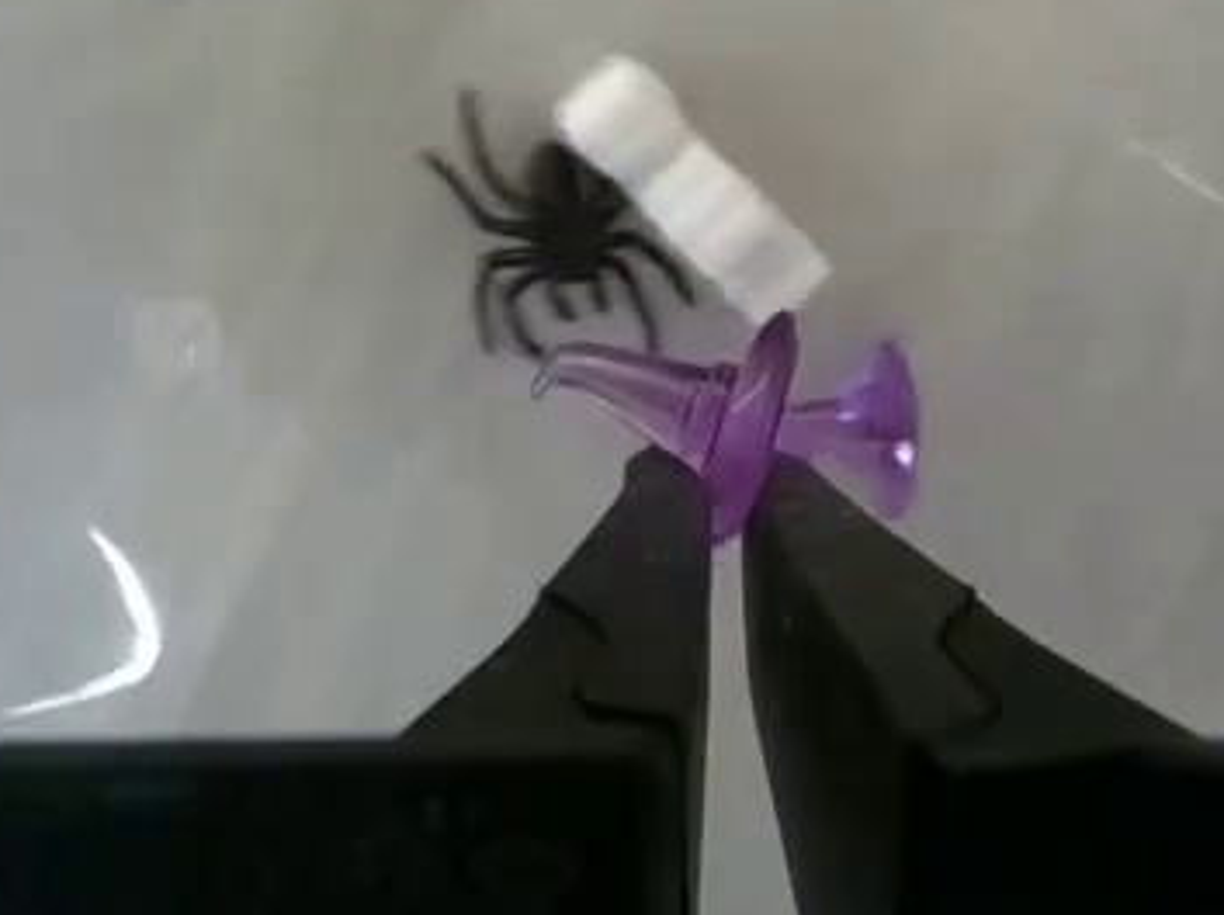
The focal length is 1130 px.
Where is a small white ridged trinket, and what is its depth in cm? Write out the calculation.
Position in the image: (688, 188)
Endpoints: (581, 79), (800, 305)
Span in pixels = sqrt((800 - 581)^2 + (305 - 79)^2) = 315 px
Real span: about 3.6 cm
Depth = focal length * real span / span in pixels = 1130 * 3.6 / 315 = 12.9 cm
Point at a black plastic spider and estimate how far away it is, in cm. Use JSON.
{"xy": [542, 240], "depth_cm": 13.2}
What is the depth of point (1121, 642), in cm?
18.1
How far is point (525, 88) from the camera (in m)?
0.128
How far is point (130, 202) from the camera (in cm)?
12.0
